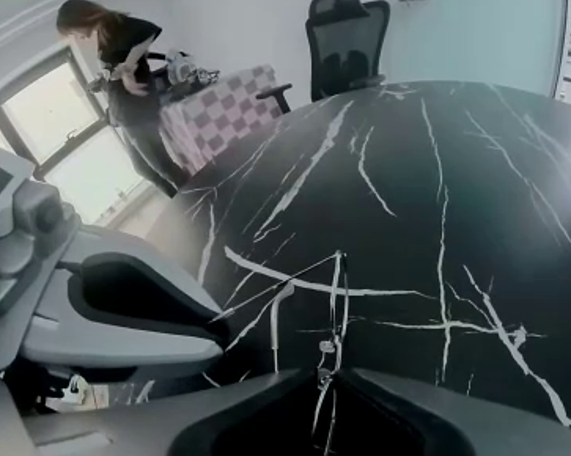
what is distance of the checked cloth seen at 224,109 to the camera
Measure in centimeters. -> approximately 125.8 centimeters
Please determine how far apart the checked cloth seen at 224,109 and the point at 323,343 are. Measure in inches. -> approximately 54.5 inches
